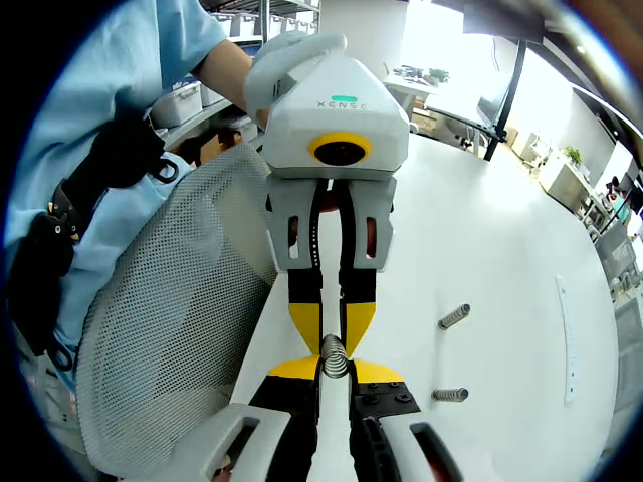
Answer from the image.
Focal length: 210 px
The surface at [193, 223] and the surface at [153, 187] are 7 centimeters apart.
Seen from the camera, the surface at [421, 332] lies at a depth of 24 centimeters.
The surface at [193, 223] sits 21 centimeters from the camera.
The z-distance from the camera to the surface at [384, 254] is 13 centimeters.
